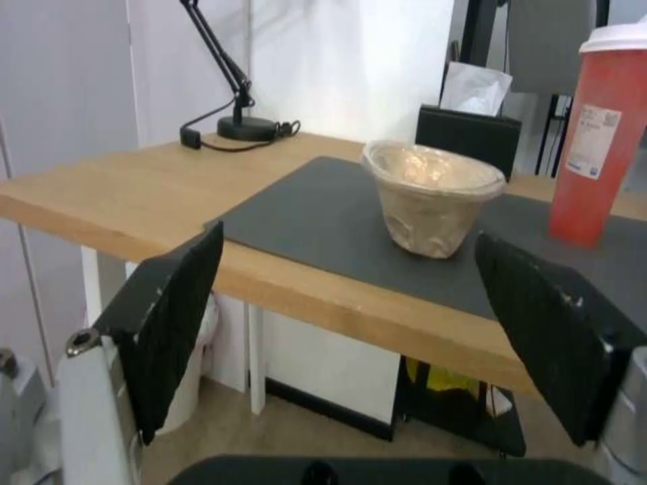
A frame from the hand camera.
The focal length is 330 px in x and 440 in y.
The estimated depth of pixel (92,153) from the camera is 36 in.
The distance from the camera to pixel (361,238) is 15 in.
Looking through the camera, pixel (505,413) is about 46 in away.
Weighing pixel (636,405) against pixel (182,215) for camera distance, the nearer is pixel (636,405).
Going straight from pixel (92,153) to pixel (636,405) covers 45 in.
The distance from the camera to pixel (426,171) is 17 in.
